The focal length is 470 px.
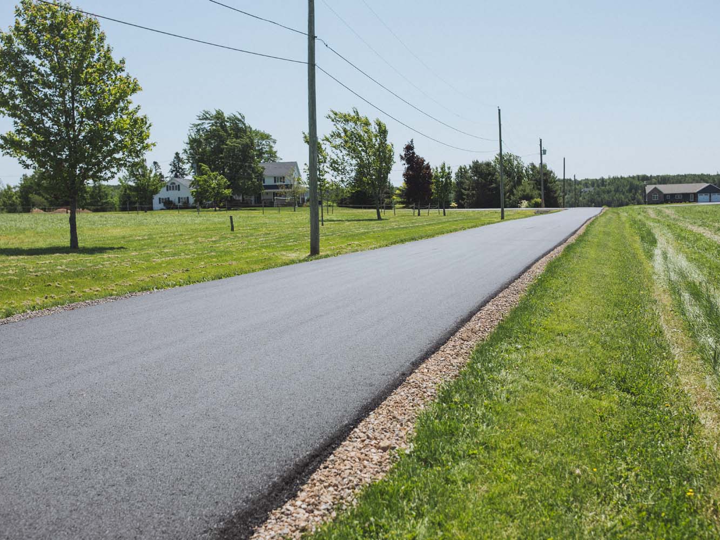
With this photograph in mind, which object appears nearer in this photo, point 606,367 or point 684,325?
point 606,367

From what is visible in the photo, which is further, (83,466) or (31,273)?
(31,273)

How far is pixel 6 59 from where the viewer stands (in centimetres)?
1720

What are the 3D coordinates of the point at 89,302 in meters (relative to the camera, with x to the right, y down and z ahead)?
(-4.94, 0.60, 8.59)

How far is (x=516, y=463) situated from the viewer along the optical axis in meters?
3.23

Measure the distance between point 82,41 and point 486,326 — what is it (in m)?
19.5

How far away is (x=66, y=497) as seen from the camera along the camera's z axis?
2883mm

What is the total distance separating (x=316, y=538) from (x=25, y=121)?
20550mm

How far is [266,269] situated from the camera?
12.6 meters

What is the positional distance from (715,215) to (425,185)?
2406 cm

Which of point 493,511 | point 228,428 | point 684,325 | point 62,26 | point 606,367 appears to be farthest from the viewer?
point 62,26

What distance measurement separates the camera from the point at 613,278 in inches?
400

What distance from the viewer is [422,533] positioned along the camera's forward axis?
2.58 m

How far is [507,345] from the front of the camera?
18.9 ft

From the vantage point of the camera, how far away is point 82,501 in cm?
284

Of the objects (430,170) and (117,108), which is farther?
(430,170)

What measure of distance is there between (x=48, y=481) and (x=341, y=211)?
185 ft

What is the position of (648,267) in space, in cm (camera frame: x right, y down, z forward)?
(737, -6, 1192)

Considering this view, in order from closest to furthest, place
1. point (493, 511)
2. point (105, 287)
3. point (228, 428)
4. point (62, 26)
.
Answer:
1. point (493, 511)
2. point (228, 428)
3. point (105, 287)
4. point (62, 26)

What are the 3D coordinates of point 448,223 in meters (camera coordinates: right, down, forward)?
(5.90, -3.07, 31.16)

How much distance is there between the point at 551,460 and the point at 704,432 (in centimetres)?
143

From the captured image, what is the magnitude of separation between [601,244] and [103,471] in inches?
704

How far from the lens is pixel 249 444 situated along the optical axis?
3.51 m
